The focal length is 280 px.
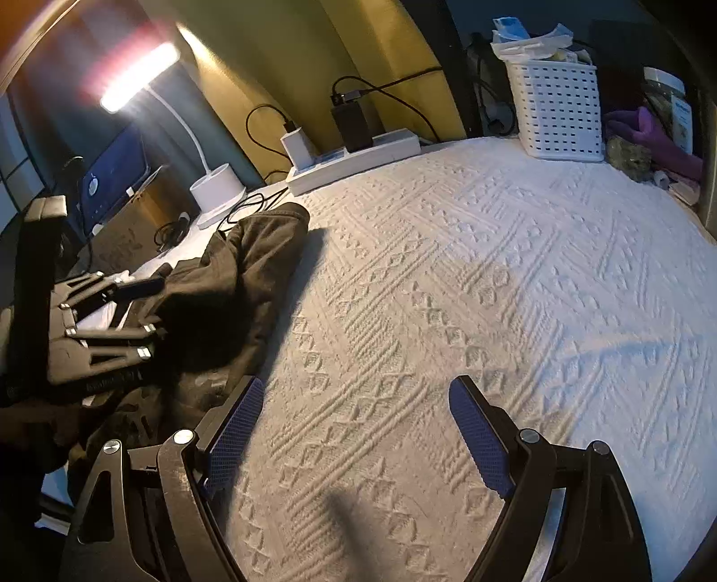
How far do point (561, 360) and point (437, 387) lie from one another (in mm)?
64

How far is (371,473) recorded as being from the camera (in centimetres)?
10.5

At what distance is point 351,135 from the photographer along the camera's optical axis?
1.011 feet

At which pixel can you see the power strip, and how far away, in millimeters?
(359, 159), 319 millimeters

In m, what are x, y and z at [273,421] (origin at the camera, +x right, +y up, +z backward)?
(-0.047, -0.066, -0.140)

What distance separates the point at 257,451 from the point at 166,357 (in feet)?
0.323

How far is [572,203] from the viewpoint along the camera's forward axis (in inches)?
6.41

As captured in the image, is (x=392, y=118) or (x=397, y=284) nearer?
(x=397, y=284)

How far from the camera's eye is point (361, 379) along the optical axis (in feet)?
0.456

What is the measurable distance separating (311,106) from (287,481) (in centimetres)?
42.5

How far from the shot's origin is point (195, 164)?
41.3 cm

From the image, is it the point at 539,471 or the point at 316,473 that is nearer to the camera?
the point at 539,471

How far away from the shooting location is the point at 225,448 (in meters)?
0.070

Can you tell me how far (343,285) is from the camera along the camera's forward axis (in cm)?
19.4

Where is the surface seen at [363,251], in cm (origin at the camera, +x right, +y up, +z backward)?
(0.6, 4.1, -21.2)

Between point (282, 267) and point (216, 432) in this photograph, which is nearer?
point (216, 432)

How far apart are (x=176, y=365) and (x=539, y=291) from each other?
24.7 centimetres

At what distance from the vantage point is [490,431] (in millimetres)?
71
